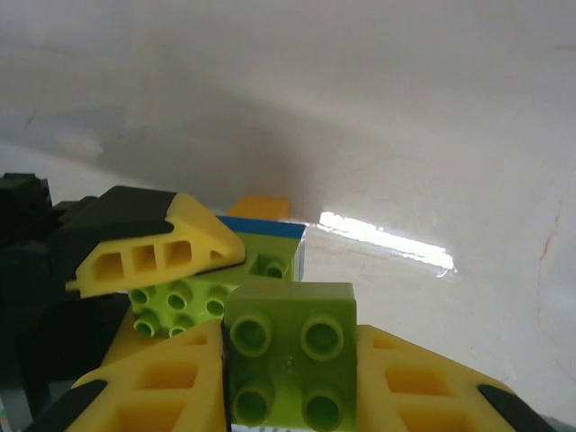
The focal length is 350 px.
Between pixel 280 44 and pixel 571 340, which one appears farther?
pixel 571 340

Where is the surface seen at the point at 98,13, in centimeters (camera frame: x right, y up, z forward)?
(-11.3, 12.2, 21.0)

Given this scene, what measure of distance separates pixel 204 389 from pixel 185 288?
3.15 inches

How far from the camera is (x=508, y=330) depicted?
0.231m

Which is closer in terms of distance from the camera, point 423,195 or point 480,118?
point 480,118

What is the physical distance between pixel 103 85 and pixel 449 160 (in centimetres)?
21.8

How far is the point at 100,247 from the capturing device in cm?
12.0

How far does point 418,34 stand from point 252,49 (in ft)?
0.295

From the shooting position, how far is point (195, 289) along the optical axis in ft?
0.450

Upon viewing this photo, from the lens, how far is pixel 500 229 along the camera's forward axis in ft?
0.684

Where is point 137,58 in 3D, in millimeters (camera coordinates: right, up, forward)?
(-91, 96, 215)

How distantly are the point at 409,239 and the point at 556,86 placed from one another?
0.359ft

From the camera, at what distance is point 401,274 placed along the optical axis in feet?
0.761

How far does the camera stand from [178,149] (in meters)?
0.232

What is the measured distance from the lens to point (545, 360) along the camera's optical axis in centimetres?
23.3

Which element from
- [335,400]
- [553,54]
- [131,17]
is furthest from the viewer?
[131,17]

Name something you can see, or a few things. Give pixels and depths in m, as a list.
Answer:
- square four-stud lime green brick (290,360): 0.080 m

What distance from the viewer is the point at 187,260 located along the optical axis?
0.137 meters
